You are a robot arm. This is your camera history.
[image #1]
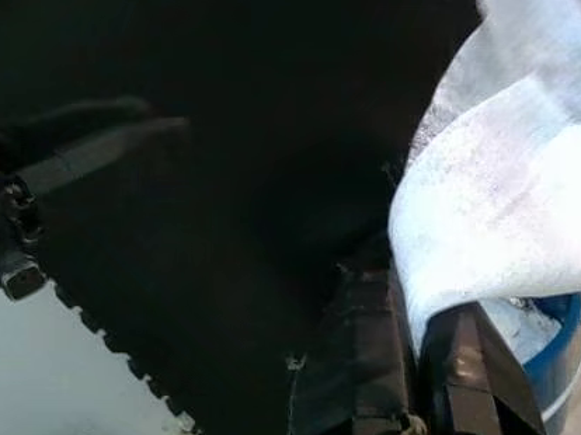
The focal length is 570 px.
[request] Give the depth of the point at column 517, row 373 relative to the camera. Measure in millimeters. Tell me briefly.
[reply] That's 76 mm.
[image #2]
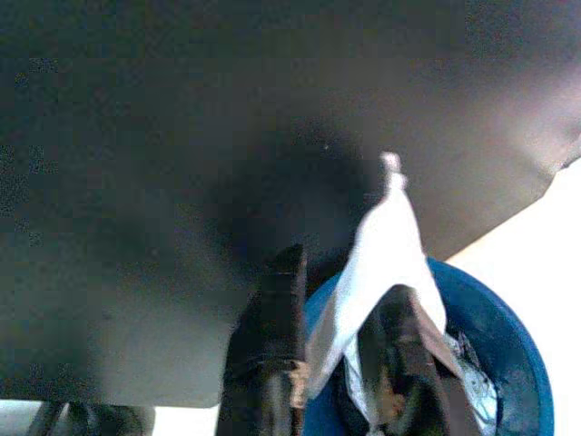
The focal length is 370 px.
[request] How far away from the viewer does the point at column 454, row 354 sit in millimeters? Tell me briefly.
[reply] Roughly 492 mm from the viewpoint.
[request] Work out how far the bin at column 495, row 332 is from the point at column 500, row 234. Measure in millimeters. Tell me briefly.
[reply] roughly 312 mm
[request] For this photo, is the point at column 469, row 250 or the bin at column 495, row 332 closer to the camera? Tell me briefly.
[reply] The bin at column 495, row 332 is in front.
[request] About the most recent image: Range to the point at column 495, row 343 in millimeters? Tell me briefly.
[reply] Roughly 440 mm from the viewpoint.
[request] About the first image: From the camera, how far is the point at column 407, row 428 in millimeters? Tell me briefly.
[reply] The point at column 407, row 428 sits about 65 mm away.
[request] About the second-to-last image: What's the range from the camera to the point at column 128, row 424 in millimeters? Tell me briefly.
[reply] Approximately 894 mm.
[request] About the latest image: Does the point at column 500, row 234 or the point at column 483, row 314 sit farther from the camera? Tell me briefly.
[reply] The point at column 500, row 234 lies farther out.
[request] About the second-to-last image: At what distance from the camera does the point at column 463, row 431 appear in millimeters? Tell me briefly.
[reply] 65 mm, roughly.
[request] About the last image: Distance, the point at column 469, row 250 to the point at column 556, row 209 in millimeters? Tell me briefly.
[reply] 174 mm
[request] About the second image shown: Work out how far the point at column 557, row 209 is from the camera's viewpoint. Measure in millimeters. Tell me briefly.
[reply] About 677 mm.
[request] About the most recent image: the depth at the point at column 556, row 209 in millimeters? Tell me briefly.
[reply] 677 mm.
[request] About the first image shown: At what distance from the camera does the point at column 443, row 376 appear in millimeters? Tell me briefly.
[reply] Around 68 mm.
